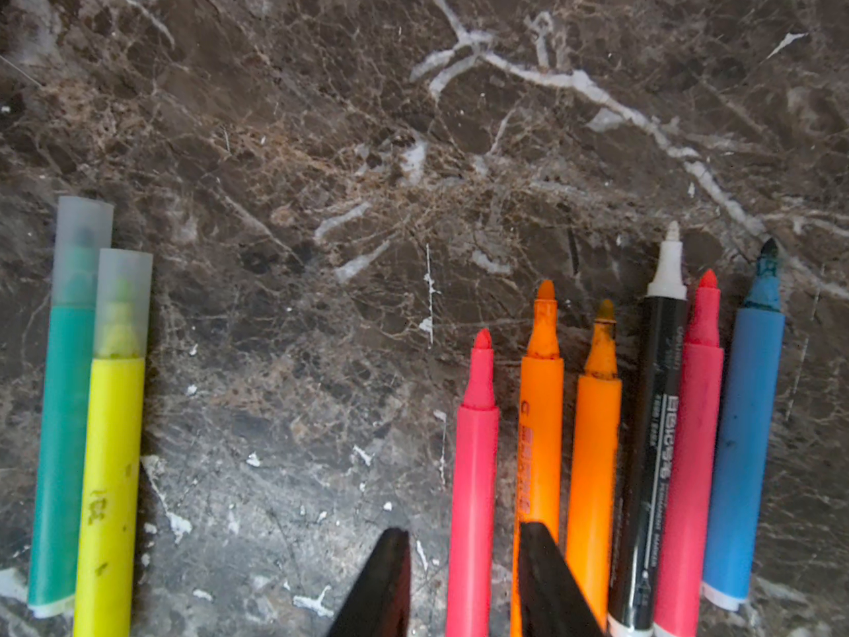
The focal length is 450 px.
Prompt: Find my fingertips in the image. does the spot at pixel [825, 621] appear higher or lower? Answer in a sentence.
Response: The spot at pixel [825, 621] is lower in the image.

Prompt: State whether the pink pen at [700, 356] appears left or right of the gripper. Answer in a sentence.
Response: Measured against the claw, the pink pen at [700, 356] lies right.

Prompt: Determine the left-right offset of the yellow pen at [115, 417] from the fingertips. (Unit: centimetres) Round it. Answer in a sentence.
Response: For the fingers to line up with the yellow pen at [115, 417], the hand should shift 12 centimetres left.

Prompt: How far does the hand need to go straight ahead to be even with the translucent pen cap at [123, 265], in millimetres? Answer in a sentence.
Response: Looking down the gripper's axis, the fingertips are behind the translucent pen cap at [123, 265] by 79 millimetres.

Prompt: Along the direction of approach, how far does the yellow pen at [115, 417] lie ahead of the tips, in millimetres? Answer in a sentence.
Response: Projected onto the approach axis, the distance from the fingertips to the yellow pen at [115, 417] comes to 55 millimetres.

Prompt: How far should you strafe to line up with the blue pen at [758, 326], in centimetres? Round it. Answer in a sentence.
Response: The side offset from the fingertips to the blue pen at [758, 326] works out to 10 centimetres right.

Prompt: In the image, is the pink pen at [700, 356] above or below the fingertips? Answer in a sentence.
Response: In the image, the pink pen at [700, 356] is above the fingertips.

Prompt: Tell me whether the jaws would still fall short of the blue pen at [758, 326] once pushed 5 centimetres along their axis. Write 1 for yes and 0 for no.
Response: 1

